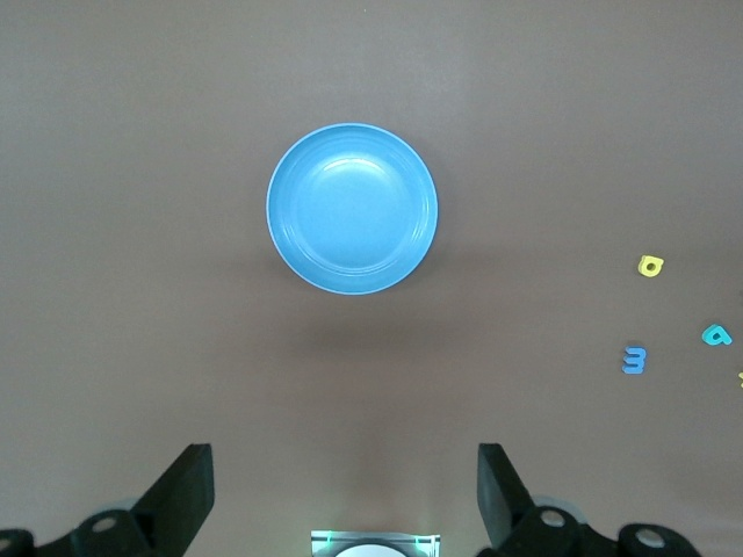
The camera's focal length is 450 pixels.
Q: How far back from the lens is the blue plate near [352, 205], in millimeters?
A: 536 mm
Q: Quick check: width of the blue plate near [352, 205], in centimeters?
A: 19.6 cm
